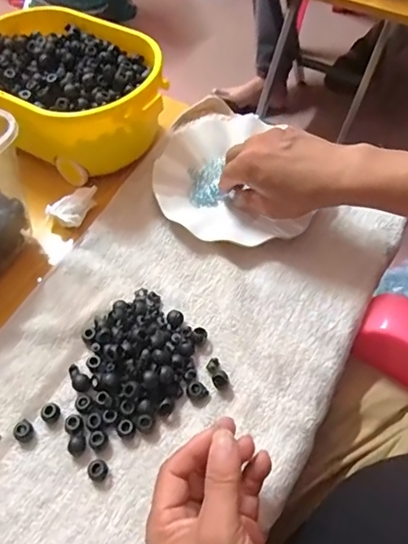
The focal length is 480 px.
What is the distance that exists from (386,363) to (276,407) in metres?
0.129

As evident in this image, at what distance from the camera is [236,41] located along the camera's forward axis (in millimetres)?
1916

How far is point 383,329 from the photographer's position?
44.8 centimetres

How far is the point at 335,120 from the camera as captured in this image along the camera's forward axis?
138.9 cm

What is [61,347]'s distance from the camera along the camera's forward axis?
43.3 cm

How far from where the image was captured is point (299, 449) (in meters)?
0.384

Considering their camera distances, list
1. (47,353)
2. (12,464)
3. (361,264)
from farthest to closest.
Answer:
(361,264)
(47,353)
(12,464)

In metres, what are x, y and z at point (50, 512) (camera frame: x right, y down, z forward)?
(-0.117, 0.183, 0.357)

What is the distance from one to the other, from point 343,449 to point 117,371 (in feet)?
0.696

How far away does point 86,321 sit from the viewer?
44.5 cm

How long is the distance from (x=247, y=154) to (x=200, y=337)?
17.2 cm

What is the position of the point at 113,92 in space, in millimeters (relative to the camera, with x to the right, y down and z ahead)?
(-96, -191, 509)

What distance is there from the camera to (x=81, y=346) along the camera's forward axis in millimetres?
433

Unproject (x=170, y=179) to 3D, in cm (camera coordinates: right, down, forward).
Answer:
(-3.8, -10.2, 53.0)

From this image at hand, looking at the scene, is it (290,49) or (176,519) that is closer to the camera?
(176,519)

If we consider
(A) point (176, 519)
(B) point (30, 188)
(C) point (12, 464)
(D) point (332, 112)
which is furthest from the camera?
(D) point (332, 112)

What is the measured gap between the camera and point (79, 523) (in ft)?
1.156

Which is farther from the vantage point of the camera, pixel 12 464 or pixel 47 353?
pixel 47 353

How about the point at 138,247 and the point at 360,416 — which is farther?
the point at 138,247

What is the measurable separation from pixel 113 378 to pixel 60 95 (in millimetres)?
310

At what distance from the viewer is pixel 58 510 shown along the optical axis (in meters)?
0.358

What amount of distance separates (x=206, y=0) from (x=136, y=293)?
70.52 inches

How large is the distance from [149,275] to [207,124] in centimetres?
21.3
